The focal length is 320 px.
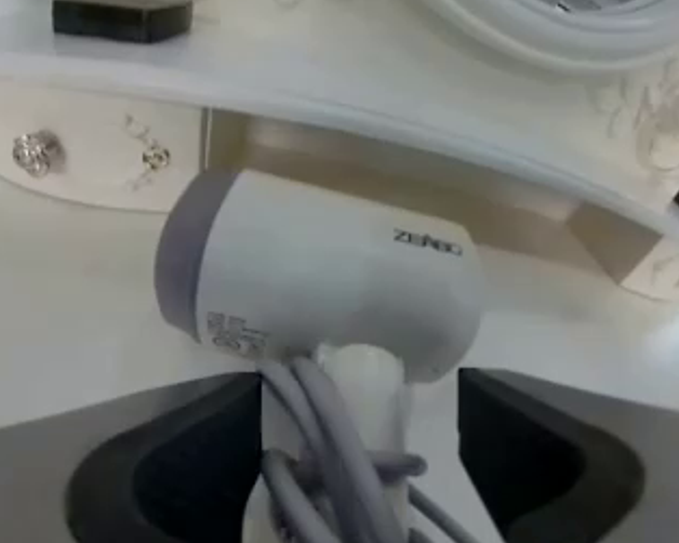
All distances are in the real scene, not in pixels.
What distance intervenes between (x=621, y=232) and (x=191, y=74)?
389 mm

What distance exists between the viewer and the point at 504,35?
0.187m

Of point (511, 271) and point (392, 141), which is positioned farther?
point (511, 271)

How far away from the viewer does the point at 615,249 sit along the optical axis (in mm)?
275

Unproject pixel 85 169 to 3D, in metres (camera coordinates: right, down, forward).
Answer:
(-0.146, -0.052, 0.155)

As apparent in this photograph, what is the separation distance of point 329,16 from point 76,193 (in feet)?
0.688

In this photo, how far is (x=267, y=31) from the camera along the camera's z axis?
0.200 meters

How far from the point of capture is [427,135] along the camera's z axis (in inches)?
5.96

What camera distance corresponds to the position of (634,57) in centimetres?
18.5

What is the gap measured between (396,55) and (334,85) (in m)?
0.094

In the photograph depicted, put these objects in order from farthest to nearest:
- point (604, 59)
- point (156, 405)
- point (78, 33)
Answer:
1. point (604, 59)
2. point (78, 33)
3. point (156, 405)

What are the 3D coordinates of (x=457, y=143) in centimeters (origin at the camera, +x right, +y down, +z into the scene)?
(6.2, -6.6, 15.6)

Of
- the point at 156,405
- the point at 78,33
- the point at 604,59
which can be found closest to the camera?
the point at 156,405

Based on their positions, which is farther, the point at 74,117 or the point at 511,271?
the point at 511,271

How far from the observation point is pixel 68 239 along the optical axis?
157 millimetres

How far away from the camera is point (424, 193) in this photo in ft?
0.940

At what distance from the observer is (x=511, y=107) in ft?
0.794

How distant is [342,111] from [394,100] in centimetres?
5.2

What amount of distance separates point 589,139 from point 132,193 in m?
0.401

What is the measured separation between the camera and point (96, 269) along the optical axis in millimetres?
154

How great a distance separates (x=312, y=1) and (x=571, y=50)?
21.4cm

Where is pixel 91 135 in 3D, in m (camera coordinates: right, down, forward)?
(-0.132, -0.066, 0.141)
